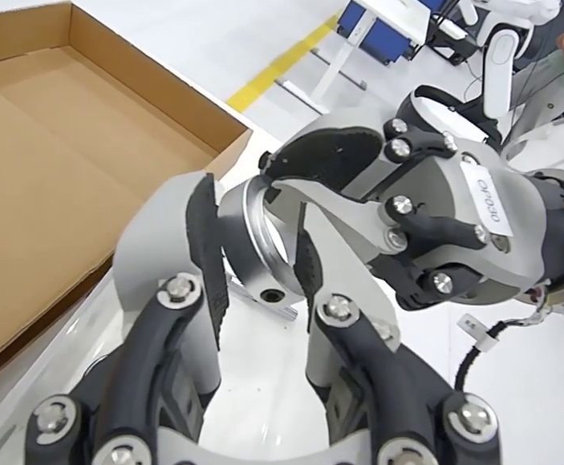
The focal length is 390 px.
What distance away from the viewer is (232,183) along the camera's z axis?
525 mm

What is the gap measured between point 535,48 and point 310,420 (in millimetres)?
2794

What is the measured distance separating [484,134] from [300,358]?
2354mm

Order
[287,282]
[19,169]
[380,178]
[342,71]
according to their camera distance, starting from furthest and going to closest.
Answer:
[342,71] → [19,169] → [380,178] → [287,282]

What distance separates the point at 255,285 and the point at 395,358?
0.062 meters

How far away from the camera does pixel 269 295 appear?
140 millimetres

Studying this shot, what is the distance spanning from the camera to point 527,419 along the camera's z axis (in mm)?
1642

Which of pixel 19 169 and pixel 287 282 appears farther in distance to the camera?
pixel 19 169

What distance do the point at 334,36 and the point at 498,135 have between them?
5.103ft

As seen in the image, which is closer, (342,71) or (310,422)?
(310,422)

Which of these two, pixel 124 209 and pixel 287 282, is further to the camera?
pixel 124 209

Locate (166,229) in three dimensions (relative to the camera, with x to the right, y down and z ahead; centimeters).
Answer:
(-3.0, -0.1, 9.8)

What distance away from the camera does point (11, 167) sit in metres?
0.318

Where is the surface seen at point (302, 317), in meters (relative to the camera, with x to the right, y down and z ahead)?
(0.023, 0.098, 0.453)

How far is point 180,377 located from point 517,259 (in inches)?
5.51

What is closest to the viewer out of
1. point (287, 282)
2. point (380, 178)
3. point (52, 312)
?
point (287, 282)

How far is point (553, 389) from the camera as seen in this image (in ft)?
6.078

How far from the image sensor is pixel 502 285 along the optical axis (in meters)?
0.165

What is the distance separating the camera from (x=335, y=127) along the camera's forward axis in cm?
14.0

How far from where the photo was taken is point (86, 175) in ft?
1.140

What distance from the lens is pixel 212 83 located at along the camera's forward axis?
6.271ft

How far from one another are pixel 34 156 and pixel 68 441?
34.2 cm

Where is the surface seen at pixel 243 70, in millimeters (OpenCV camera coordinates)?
(-220, -932, 2146)
